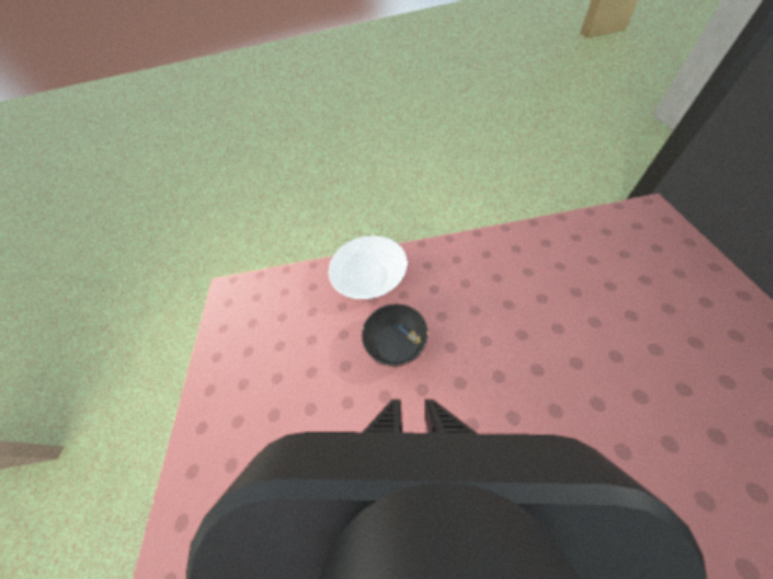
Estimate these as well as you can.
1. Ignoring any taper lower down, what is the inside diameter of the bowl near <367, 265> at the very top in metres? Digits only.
0.133
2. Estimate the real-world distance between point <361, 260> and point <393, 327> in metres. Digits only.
0.152
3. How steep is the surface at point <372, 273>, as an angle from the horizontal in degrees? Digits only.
0
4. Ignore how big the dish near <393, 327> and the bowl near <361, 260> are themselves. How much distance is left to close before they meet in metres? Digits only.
0.021
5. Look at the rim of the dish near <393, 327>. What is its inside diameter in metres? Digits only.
0.095
